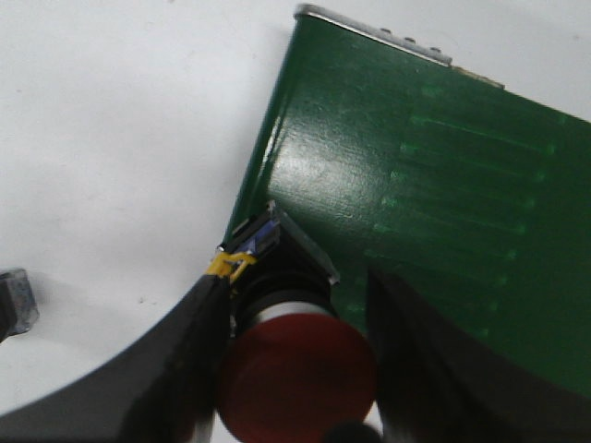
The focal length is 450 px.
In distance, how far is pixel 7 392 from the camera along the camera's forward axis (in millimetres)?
289

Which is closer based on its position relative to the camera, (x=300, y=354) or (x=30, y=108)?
(x=300, y=354)

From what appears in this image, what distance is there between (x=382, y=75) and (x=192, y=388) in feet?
0.61

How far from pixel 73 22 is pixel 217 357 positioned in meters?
0.25

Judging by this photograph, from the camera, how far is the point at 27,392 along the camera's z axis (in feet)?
0.95

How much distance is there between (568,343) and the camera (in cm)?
25.6

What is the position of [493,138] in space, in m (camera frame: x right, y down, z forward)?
(0.101, -0.033, 0.236)

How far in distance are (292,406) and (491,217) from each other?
178mm

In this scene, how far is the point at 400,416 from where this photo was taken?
0.09 metres

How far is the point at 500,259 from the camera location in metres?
0.24

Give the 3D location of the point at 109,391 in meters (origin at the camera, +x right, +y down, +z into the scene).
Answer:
(-0.025, 0.026, 0.062)

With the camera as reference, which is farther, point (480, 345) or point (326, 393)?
point (326, 393)

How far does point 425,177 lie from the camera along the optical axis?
23.5 cm

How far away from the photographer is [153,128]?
279mm

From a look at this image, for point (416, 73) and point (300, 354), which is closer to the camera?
point (300, 354)

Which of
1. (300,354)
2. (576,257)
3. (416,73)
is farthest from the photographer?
(576,257)

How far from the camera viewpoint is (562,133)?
0.785 feet

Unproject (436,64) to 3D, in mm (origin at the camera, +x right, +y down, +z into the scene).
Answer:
(69, -69, 226)

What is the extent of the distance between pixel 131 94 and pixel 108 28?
0.04 metres

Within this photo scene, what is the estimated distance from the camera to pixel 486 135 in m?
0.23

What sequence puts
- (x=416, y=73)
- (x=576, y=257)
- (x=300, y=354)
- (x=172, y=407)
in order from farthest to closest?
(x=576, y=257) > (x=416, y=73) > (x=300, y=354) > (x=172, y=407)

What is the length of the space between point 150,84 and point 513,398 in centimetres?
26.4

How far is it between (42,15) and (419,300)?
0.27 m
